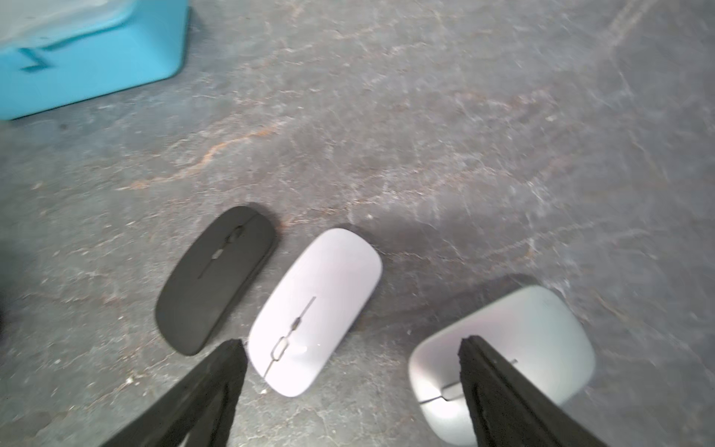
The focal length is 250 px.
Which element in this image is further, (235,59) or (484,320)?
(235,59)

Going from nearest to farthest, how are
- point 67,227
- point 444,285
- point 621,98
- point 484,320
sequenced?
point 484,320
point 444,285
point 621,98
point 67,227

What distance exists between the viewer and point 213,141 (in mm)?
259

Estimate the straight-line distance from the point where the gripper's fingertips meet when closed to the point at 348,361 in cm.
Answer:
9.2

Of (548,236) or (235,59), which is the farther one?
(235,59)

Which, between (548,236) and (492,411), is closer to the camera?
(492,411)

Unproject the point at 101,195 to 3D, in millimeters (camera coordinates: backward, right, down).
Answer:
(-256, -258, -21)

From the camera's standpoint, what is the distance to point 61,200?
261 millimetres

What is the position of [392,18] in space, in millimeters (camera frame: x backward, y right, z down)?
(-282, 45, -210)

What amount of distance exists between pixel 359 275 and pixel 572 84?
0.814 ft

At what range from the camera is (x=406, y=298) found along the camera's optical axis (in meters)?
0.184

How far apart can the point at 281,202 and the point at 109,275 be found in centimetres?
16.7

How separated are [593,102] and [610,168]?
61 millimetres

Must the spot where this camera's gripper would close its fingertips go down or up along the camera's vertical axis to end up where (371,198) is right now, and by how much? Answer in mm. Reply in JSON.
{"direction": "up", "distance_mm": 66}

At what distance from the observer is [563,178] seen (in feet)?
0.648

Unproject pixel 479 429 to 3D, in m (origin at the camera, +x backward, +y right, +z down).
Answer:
(-0.084, 0.043, 0.067)

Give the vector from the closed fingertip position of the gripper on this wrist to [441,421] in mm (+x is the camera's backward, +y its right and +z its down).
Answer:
(-52, 52, 62)

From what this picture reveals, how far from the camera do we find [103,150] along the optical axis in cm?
27.6

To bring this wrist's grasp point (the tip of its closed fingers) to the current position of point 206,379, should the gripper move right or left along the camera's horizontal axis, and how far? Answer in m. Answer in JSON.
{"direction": "left", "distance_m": 0.045}

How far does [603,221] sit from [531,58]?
0.509ft

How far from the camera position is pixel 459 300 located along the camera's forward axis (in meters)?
0.179

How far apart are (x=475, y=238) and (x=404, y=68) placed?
175 mm

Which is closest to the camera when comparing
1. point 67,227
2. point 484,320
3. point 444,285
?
point 484,320

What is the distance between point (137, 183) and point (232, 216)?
13.2 centimetres

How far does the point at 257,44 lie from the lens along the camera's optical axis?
0.297 m

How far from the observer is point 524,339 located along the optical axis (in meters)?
0.152

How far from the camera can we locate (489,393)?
0.265ft
